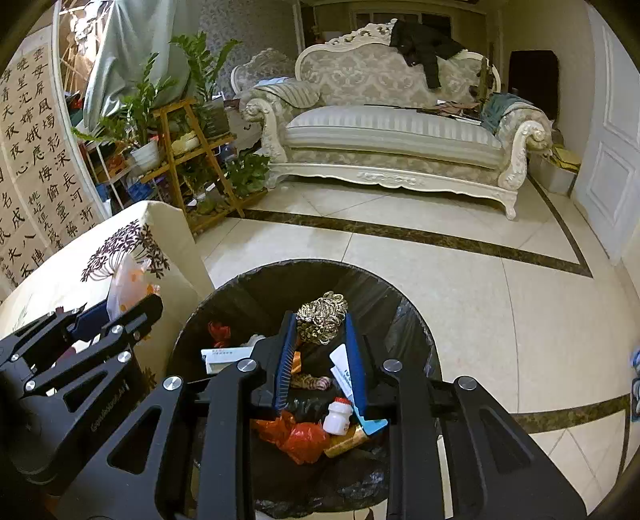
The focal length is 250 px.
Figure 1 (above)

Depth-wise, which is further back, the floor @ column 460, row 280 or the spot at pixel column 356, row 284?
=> The floor @ column 460, row 280.
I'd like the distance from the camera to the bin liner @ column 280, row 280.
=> 30.8cm.
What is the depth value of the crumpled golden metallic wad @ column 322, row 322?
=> 11.7cm.
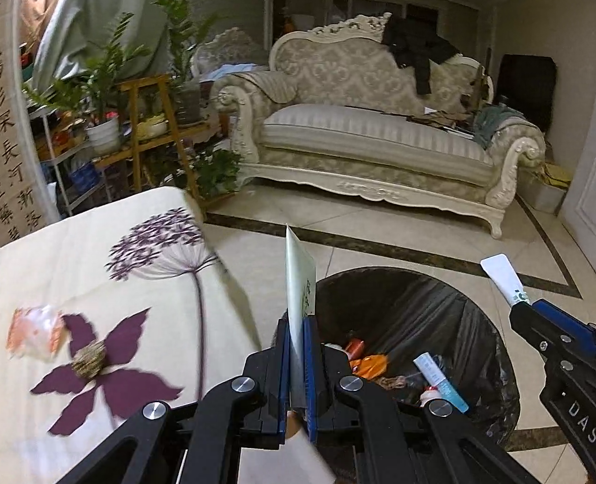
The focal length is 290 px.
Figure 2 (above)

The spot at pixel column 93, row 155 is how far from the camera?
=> 93.9cm.
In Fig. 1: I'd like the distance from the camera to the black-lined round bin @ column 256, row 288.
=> 30.4cm.
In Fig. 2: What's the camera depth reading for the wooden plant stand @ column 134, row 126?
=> 94.5cm.
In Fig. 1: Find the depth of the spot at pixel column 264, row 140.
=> 142.6cm.
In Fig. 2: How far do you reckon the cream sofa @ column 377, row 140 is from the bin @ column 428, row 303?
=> 115.2cm.
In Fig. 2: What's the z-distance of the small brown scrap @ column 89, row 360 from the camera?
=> 15.0cm.
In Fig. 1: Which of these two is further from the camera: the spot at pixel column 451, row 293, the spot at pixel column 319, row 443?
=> The spot at pixel column 451, row 293.
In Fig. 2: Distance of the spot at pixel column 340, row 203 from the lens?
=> 160.2cm.
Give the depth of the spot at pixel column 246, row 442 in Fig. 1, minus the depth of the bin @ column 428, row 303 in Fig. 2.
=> -29.6cm.
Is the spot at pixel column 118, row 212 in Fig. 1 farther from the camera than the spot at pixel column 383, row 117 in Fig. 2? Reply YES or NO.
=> NO.
